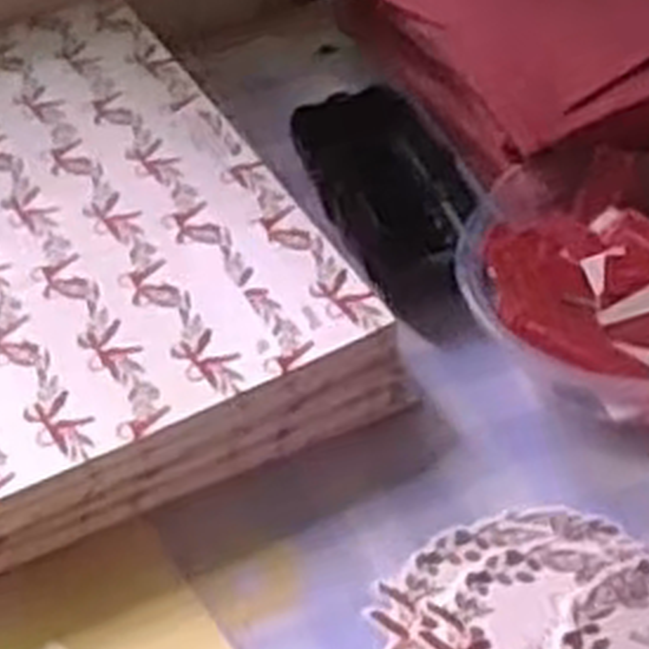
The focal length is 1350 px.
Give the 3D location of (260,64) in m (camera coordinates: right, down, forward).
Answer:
(-0.030, -0.124, 0.637)

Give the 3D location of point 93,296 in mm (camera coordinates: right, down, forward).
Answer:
(-82, -10, 474)

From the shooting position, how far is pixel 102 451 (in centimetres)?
42.6

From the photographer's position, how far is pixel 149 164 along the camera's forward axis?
0.522 meters

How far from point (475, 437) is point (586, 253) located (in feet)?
0.246

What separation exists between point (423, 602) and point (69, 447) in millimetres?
120

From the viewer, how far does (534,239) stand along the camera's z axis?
480mm

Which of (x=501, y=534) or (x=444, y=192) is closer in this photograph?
(x=501, y=534)

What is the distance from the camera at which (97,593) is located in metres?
0.438

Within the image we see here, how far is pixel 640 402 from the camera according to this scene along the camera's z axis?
1.500 feet

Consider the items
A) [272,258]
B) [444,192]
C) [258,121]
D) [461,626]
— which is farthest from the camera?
[258,121]

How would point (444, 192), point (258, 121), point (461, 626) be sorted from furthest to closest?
1. point (258, 121)
2. point (444, 192)
3. point (461, 626)

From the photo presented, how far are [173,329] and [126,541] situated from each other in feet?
0.235

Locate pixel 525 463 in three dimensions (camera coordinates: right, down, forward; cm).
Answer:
(6.6, 4.6, 45.6)

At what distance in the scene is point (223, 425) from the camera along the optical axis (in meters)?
0.442

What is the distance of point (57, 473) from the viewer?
0.425 meters

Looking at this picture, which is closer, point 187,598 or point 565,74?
point 187,598

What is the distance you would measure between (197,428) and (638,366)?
14.8 centimetres

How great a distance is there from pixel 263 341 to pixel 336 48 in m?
0.232

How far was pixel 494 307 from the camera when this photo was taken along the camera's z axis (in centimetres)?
46.4

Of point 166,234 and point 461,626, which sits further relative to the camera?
point 166,234

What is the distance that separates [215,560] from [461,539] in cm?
7.9

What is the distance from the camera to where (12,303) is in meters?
0.475
